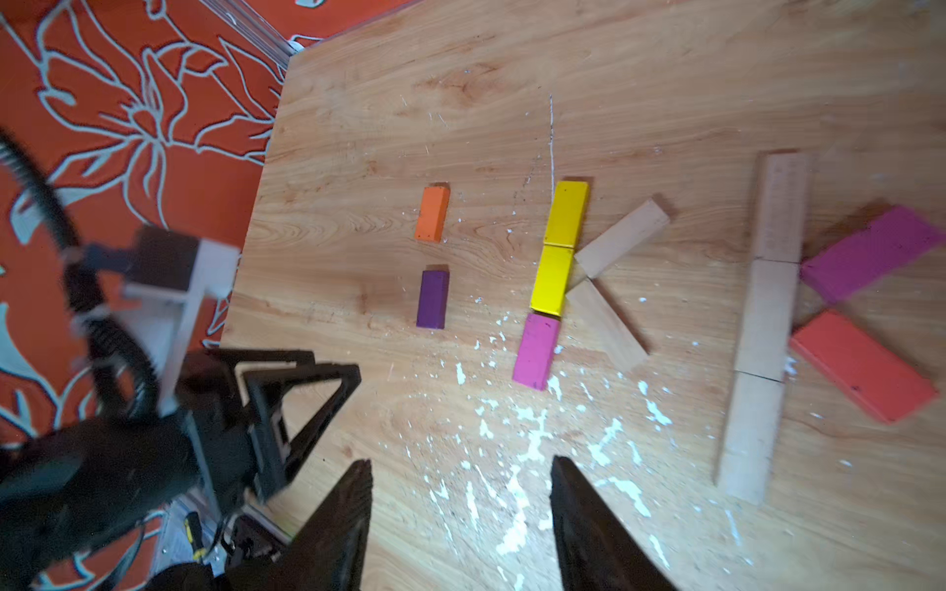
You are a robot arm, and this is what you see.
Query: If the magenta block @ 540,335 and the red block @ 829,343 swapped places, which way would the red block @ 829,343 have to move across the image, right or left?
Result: Left.
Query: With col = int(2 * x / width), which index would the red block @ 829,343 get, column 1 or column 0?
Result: Column 1.
